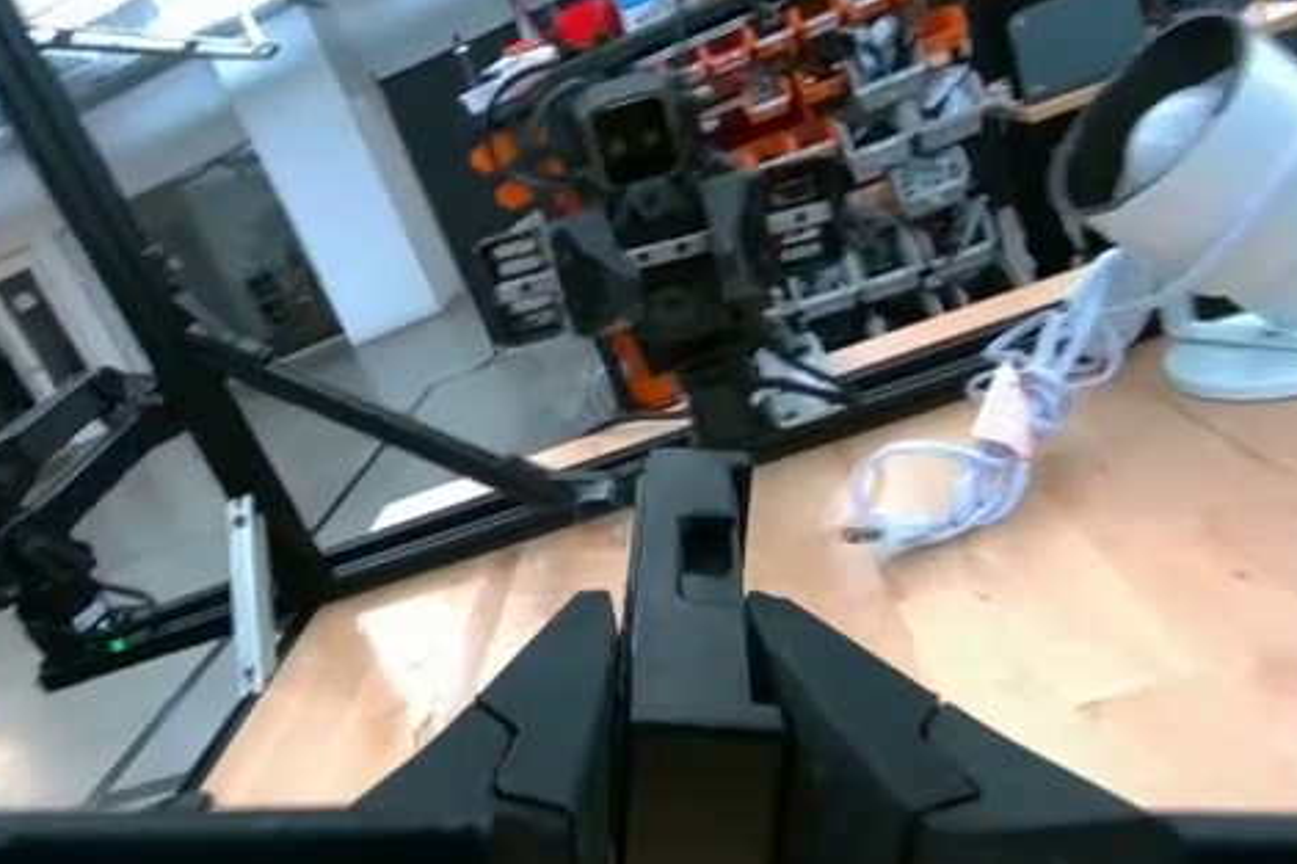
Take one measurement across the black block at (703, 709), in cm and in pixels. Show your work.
Actual span ≈ 1.4 cm
Edges: (627, 706), (779, 712)
Span in pixels = √((779 - 627)² + (712 - 706)²) = 152 px
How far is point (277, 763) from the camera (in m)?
0.52
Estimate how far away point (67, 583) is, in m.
0.73
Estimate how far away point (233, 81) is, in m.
4.81
